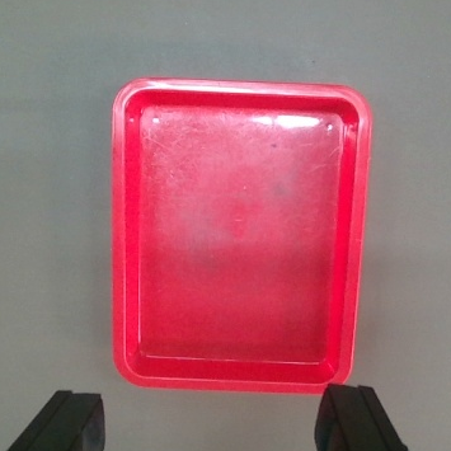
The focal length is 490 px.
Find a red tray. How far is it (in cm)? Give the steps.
Location: (240, 175)
Opposite edges: (231, 389), (243, 83)
Apparent span = sqrt((243 - 231)**2 + (389 - 83)**2) = 306 px
Real span ~ 32.9 cm
Distance = focal length * real span / apparent span = 490 * 32.9 / 306 = 52.7 cm
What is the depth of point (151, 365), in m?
0.56
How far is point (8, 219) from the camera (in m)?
0.55
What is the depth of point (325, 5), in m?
0.51
